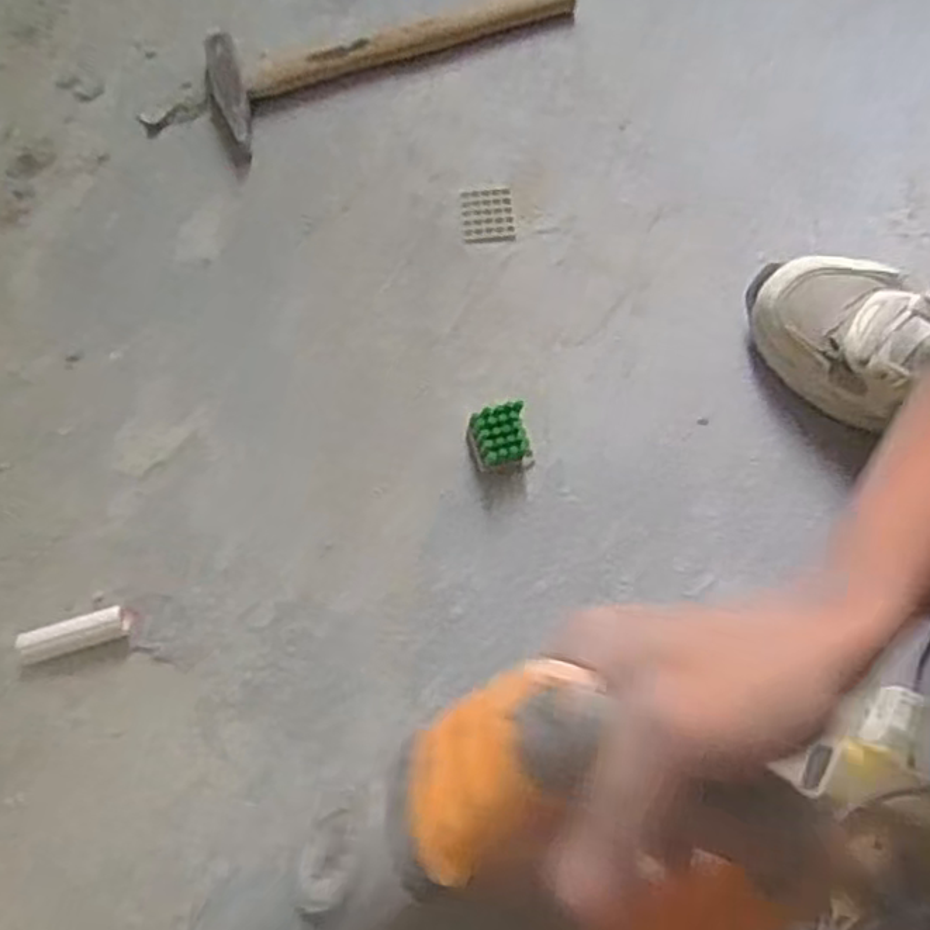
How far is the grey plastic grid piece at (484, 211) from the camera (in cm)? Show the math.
Opposite edges: (459, 215), (516, 216)
True span ≈ 4.4 cm
Apparent span = √((516 − 459)² + (216 − 215)²) = 57 px
Focal length ≈ 880 px
Distance = focal length × true span ÷ apparent span = 880 × 4.4 ÷ 57 = 67.9 cm
